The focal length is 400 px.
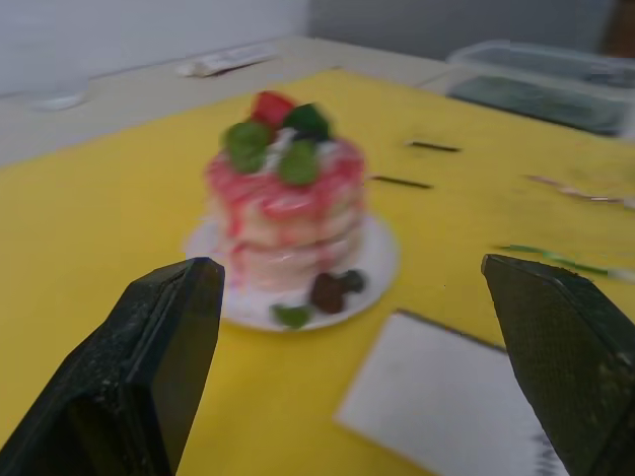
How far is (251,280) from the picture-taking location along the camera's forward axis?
19.9cm

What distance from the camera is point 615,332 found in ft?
0.205

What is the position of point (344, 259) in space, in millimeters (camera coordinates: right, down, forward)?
(14, 11, 211)

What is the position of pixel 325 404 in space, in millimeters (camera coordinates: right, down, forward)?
(3, 70, 170)

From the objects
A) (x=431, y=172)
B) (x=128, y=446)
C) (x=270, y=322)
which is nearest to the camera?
(x=128, y=446)

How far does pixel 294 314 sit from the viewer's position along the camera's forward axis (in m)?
0.193

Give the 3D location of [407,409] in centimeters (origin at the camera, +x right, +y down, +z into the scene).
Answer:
(3.6, 7.0, 16.3)

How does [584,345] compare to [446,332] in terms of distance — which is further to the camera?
[446,332]

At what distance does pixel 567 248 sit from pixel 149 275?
10.45 inches

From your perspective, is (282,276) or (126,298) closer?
(126,298)

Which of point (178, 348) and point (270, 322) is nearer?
point (178, 348)

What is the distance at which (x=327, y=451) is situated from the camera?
0.507ft

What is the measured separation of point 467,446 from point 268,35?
2.773ft

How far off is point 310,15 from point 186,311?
955mm

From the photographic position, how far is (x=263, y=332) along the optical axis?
0.652 ft

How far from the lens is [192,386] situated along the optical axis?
2.90 inches

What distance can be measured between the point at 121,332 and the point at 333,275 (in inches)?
5.79

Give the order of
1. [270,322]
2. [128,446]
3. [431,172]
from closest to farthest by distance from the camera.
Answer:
[128,446] → [270,322] → [431,172]

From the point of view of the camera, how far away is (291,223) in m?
0.182

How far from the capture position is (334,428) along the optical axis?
162mm

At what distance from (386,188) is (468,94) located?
0.257 m

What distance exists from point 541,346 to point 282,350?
0.435 feet

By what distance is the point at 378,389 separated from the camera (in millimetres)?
170
